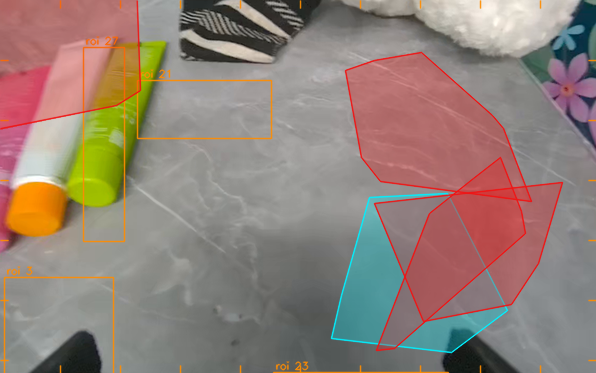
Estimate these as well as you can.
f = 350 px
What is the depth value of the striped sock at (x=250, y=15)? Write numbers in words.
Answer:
Thirty centimetres
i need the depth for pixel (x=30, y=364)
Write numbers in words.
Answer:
Eighteen centimetres
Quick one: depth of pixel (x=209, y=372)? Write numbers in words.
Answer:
Nineteen centimetres
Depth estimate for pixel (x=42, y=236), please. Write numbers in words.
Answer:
Twenty-one centimetres
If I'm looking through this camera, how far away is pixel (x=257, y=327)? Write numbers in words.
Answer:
Twenty centimetres
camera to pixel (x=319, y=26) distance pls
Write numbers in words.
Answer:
Thirty-three centimetres
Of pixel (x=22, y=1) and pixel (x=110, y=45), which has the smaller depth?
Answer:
Pixel (x=110, y=45)
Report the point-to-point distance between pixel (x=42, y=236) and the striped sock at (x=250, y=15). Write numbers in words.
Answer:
Twenty-three centimetres
